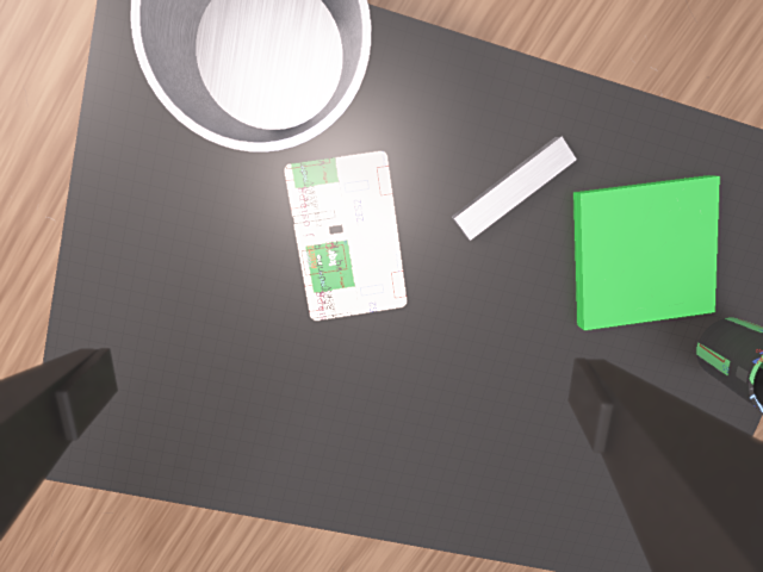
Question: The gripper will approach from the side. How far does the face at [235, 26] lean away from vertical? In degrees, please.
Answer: 90°

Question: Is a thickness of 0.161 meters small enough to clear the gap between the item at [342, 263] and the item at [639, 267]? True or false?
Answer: False

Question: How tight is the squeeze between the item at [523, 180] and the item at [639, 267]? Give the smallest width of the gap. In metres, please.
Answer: 0.016 meters

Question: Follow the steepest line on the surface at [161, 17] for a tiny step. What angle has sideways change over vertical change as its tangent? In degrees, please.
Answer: 4°

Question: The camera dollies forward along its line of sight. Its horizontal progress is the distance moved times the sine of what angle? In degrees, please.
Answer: 15°

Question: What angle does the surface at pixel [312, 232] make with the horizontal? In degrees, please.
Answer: 0°

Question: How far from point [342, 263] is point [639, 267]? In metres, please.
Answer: 0.165 meters

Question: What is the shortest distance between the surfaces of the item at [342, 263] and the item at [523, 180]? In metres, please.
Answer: 0.031 meters

